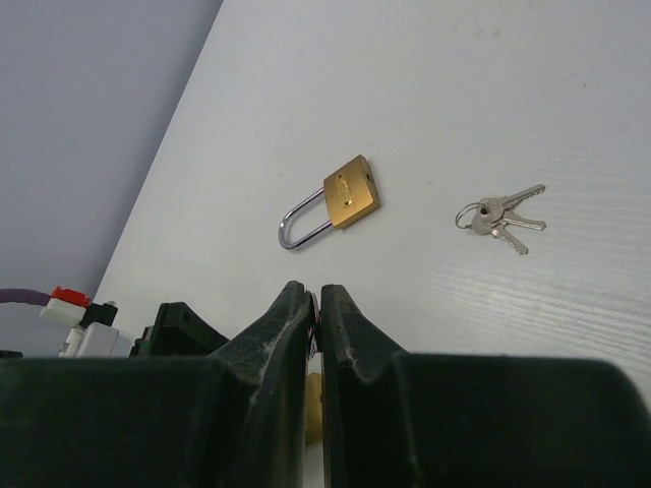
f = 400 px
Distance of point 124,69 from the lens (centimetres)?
72.8 cm
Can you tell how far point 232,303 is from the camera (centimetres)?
43.5 cm
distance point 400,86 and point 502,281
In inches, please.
8.4 in
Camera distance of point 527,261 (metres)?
0.246 m
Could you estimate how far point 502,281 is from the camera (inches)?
9.9 in
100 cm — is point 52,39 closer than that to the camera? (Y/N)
Y
